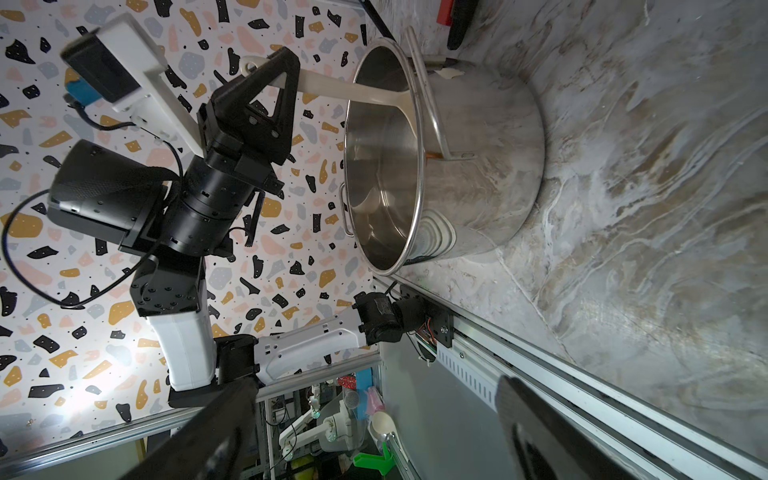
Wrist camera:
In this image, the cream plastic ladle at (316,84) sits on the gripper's left.
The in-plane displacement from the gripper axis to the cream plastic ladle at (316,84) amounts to 60 mm to the left and 96 mm up.
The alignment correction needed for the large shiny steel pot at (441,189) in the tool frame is 57 mm to the right and 14 mm up.
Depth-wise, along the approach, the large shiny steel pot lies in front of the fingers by 182 mm.
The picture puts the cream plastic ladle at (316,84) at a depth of 248 mm.
